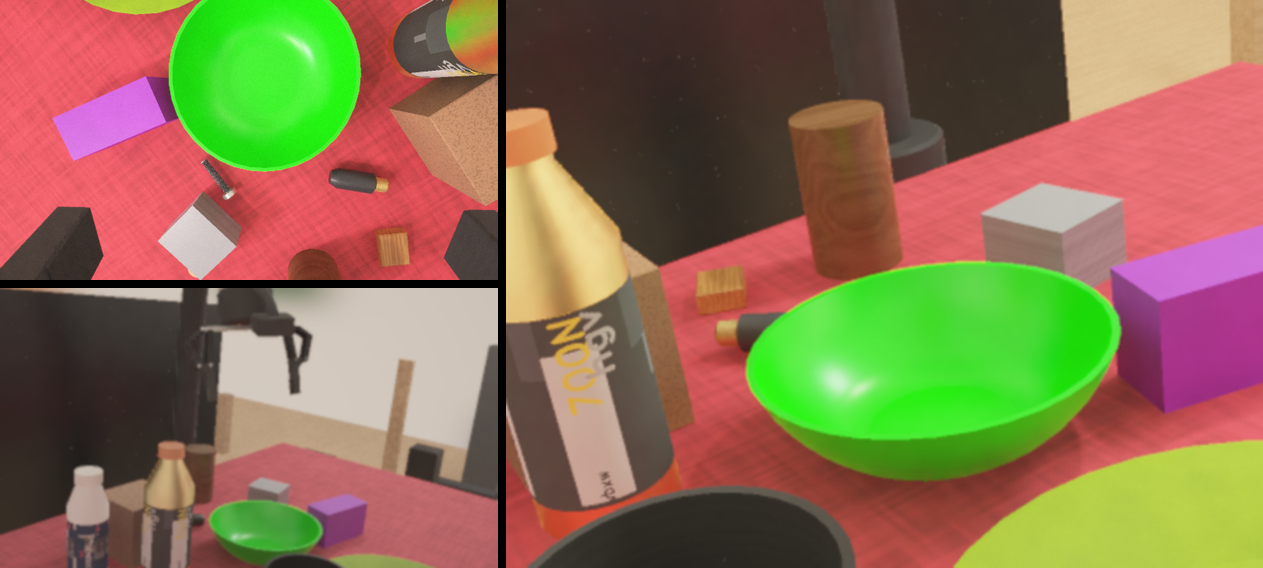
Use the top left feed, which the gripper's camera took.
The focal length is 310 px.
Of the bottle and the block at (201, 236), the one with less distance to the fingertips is the bottle.
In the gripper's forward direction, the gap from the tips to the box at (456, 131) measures 11 centimetres.
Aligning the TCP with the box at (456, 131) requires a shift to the right.
